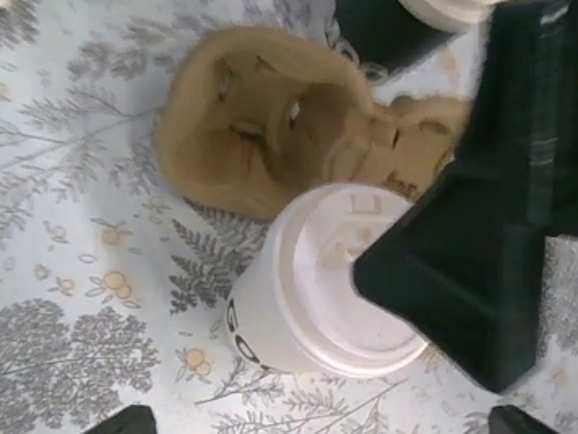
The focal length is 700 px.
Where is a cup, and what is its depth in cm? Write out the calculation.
Position in the image: (304, 329)
Edges: (324, 186), (324, 373)
Size in the image = 373 - 186 = 187 px
Real size ~ 8.1 cm
Depth = focal length * real size / size in the image = 700 * 8.1 / 187 = 30.3 cm
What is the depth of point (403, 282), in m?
0.223
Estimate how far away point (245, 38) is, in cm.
33.7
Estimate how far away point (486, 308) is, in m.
0.197
